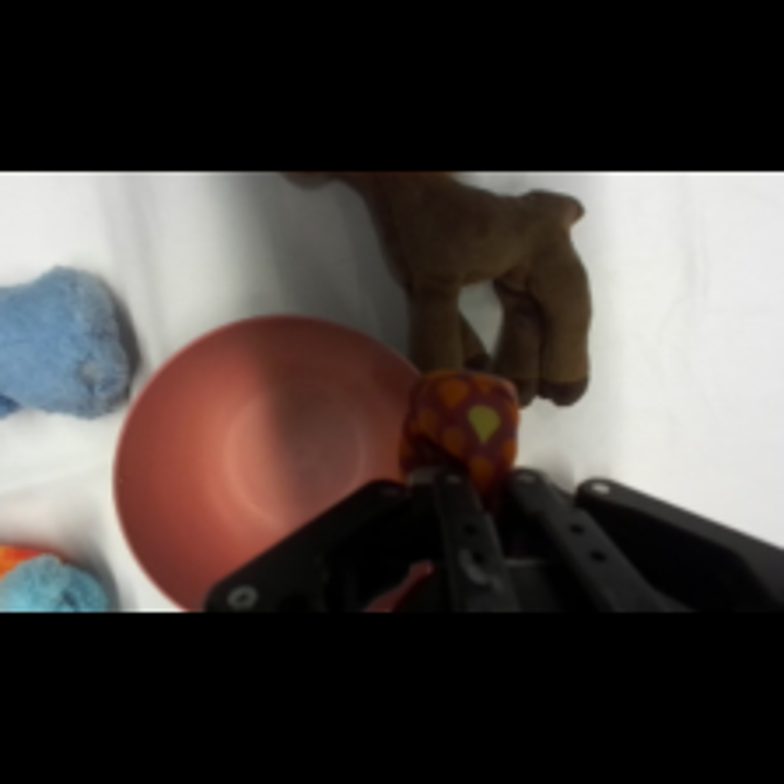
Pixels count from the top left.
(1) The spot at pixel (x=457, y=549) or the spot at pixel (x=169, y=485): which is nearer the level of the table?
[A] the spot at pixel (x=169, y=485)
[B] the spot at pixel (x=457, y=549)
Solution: A
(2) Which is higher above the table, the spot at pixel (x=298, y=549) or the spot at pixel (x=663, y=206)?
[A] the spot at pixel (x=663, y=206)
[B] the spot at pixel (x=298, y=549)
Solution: B
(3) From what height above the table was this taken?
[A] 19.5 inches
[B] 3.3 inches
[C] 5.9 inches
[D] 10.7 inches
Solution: D
